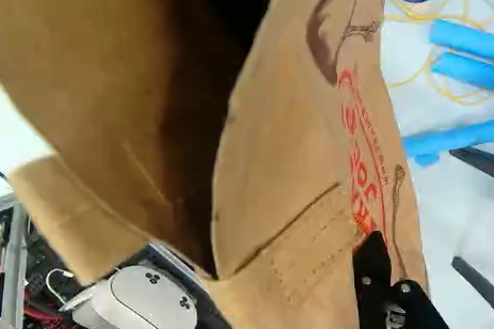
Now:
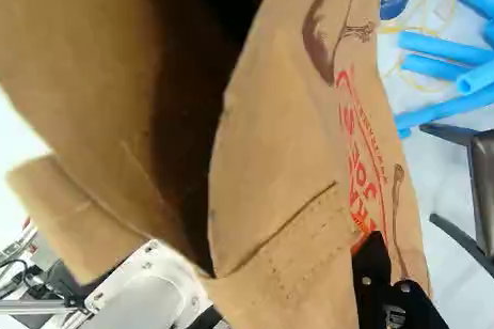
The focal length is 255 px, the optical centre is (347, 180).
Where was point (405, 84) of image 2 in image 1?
[435, 93]
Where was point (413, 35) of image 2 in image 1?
[452, 27]
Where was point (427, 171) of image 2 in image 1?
[453, 205]
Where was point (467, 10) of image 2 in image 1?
out of view
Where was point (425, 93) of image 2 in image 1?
[460, 106]
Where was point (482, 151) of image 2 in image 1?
out of view
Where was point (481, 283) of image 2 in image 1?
out of view
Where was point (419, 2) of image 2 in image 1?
out of view
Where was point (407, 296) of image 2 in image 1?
on the gripper
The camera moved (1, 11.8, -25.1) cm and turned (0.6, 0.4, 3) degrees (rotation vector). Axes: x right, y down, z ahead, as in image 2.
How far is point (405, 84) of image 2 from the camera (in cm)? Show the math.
Match in image 1: (435, 93)
Lens distortion: small
Corrected for the turn = (435, 93) rotated by (-0.6, -0.4, -3) degrees = (428, 92)
Disparity in x = 428 − 405 = 23 px
Pixels from centre = 428 − 347 = 81 px
Depth = (focal length × move right − pixels from centre × move ahead) / disparity = (255 × 1 − 81 × (-25.1)) / 23 = (255 − (-2033.1)) / 23 = 2288.1 / 23 = 99.5 cm
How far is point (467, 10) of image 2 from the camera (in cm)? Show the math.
Match in image 1: out of view, so can't triangulate
Estimated depth ≈ 93.8 cm
